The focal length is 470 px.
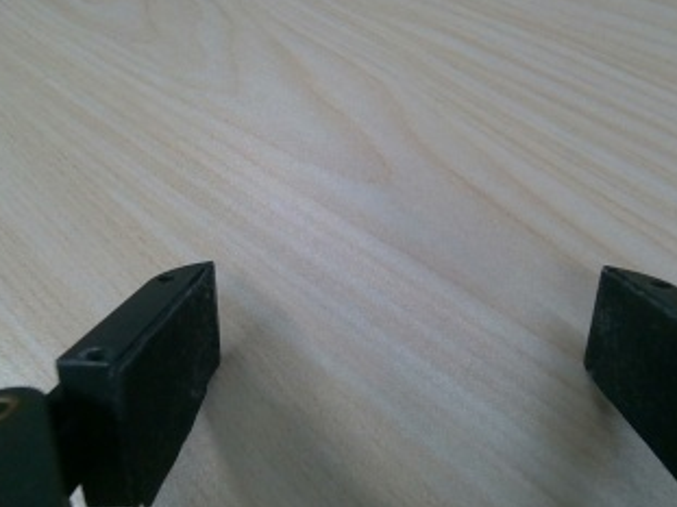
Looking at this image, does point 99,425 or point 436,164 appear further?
point 436,164

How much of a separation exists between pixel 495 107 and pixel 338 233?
0.063m

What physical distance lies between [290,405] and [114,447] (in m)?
0.045

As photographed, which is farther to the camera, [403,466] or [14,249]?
[14,249]

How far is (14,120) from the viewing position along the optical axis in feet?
0.466

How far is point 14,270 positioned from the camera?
4.64 inches

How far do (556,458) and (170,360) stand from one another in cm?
7.6

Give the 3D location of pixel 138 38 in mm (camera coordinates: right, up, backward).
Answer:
(-66, 71, -157)

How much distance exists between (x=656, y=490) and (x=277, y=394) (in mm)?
78

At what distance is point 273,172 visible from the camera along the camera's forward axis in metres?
0.129

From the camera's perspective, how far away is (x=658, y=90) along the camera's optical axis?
0.140 metres

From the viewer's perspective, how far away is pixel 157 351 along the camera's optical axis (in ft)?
0.222

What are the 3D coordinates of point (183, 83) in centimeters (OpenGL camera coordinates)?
(-4.7, 5.2, -14.7)

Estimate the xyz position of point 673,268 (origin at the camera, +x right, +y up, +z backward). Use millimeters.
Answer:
(82, -4, -112)

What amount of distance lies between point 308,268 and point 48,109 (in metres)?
0.096

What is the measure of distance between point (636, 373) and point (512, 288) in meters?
0.040

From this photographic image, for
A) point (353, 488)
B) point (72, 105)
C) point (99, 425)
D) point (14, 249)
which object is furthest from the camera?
point (72, 105)

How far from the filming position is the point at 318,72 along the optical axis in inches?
5.80

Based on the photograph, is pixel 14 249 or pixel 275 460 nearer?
pixel 275 460

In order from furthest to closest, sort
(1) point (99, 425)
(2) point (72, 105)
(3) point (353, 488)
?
(2) point (72, 105)
(3) point (353, 488)
(1) point (99, 425)

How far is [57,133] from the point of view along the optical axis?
0.139m

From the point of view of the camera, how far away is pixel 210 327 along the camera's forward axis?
0.087m

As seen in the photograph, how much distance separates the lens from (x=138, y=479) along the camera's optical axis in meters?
0.063
